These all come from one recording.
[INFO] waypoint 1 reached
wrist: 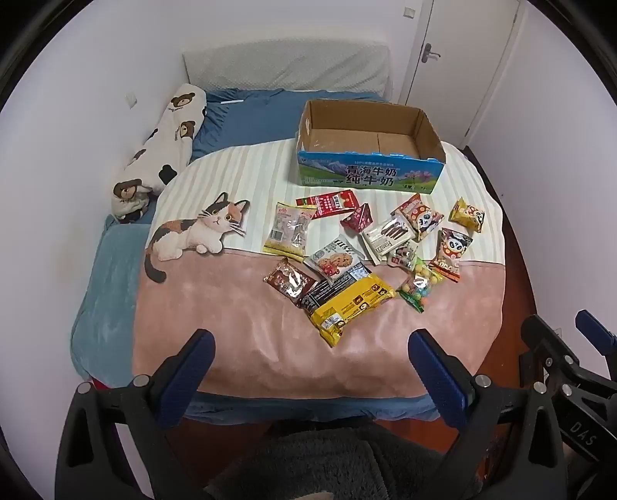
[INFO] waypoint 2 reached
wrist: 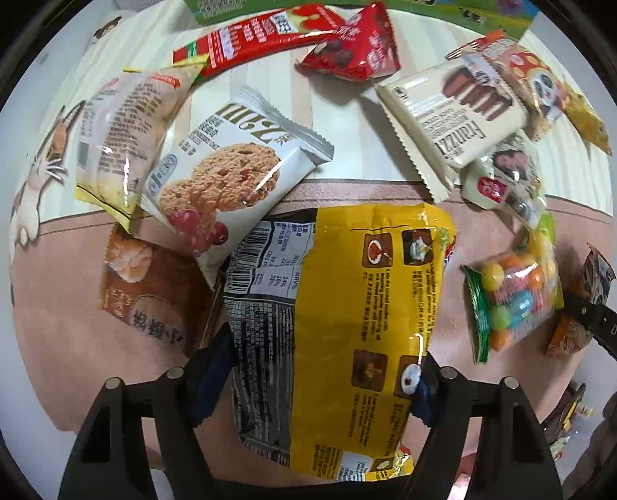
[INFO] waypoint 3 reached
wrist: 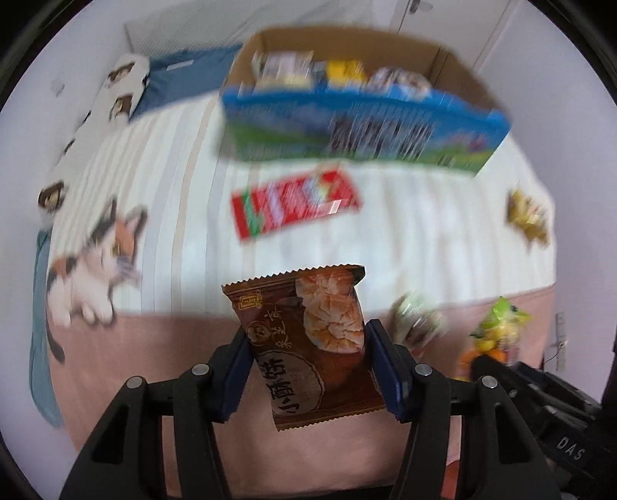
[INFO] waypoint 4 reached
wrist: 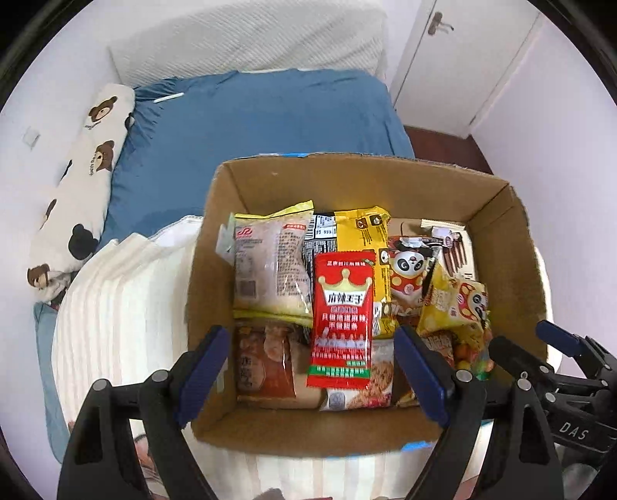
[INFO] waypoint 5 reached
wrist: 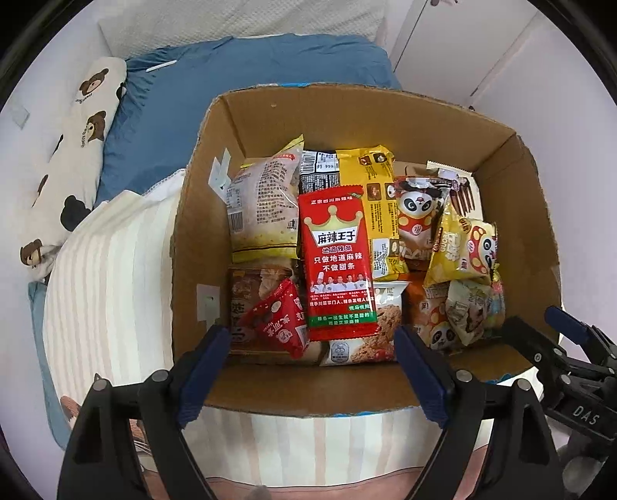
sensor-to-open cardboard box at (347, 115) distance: 19 centimetres
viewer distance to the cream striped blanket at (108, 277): 20 centimetres
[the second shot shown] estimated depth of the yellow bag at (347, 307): 8 centimetres
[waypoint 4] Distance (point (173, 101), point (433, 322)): 129 centimetres
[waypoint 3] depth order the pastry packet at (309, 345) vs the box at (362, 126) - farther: the box
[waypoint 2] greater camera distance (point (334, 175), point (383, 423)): point (334, 175)
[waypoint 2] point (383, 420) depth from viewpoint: 7 centimetres
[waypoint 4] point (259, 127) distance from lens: 77 centimetres
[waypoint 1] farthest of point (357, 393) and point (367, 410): point (367, 410)
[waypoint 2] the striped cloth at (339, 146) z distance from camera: 14 centimetres
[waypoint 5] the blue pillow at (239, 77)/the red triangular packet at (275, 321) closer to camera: the red triangular packet
